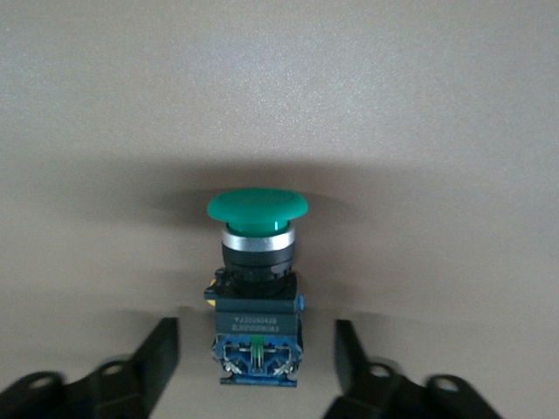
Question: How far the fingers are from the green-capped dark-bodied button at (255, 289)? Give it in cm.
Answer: 4.2 cm.

